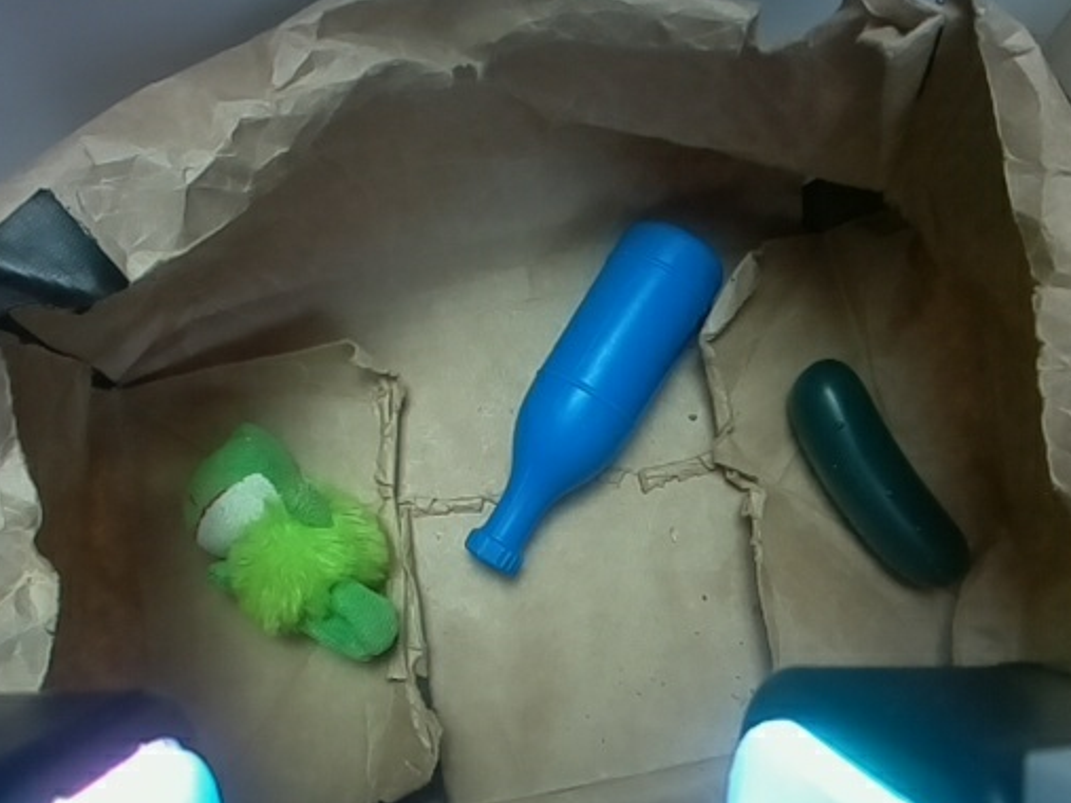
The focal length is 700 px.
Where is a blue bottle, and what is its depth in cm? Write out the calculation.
Location: (600, 383)
Endpoints: (488, 565), (691, 234)
Size in pixels = √((691 − 488)² + (565 − 234)²) = 388 px
Physical size ≈ 10.9 cm
Depth = focal length × physical size ÷ size in pixels = 700 × 10.9 ÷ 388 = 19.7 cm
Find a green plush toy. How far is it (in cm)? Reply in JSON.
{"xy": [290, 544], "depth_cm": 18.8}
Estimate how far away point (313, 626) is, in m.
0.195
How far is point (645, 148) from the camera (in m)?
0.205
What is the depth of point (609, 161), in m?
0.206
